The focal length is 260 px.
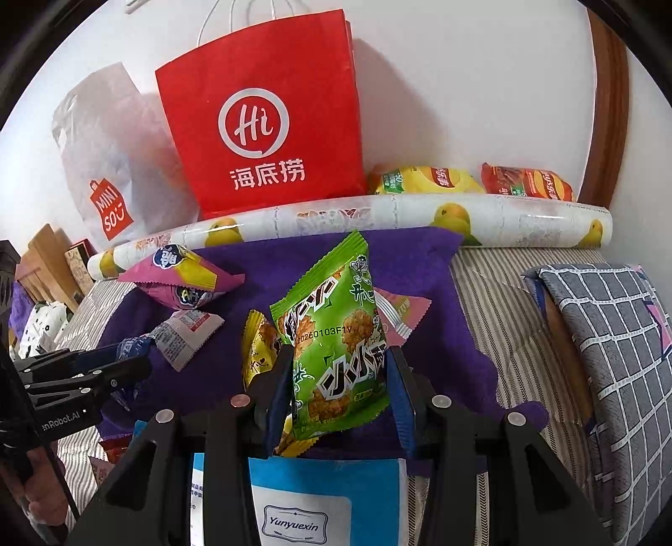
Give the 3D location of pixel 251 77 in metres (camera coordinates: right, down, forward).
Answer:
(-0.092, -0.213, 0.188)

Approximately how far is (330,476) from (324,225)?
219 millimetres

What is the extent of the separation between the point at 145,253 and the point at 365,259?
0.326 m

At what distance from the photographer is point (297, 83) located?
197 millimetres

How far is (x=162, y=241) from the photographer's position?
0.272 metres

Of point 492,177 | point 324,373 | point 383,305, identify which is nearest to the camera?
point 324,373

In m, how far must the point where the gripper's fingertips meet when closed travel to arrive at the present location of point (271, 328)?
0.050

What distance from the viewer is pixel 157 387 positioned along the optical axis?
0.581ft

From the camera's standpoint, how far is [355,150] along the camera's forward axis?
253mm

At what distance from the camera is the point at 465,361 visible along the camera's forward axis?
14.8cm

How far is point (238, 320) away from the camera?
0.229 m

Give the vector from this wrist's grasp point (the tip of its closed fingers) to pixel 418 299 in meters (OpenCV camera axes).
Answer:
(0.054, -0.027, 0.049)

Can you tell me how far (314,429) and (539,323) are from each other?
0.734 feet

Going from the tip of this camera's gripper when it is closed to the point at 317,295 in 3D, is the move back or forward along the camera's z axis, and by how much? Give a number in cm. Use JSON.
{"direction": "back", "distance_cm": 2.3}

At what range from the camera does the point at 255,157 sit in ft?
0.842

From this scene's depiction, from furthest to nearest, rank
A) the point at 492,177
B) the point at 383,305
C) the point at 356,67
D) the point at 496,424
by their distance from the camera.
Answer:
1. the point at 492,177
2. the point at 356,67
3. the point at 383,305
4. the point at 496,424

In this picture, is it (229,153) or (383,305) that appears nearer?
(383,305)

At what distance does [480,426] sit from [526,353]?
160 mm

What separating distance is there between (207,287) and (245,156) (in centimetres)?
15.6

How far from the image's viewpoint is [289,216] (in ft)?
0.840

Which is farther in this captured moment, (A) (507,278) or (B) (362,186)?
(B) (362,186)

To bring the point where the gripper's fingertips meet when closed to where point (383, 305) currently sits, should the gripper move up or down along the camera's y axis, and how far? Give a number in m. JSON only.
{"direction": "up", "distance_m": 0.024}

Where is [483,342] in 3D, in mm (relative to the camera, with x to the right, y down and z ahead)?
(121, 48, 193)

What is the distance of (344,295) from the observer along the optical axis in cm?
10.2

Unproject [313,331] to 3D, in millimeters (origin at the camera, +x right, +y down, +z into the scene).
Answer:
(-11, 17, 97)

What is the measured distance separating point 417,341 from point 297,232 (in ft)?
0.522

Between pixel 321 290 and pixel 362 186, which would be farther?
pixel 362 186
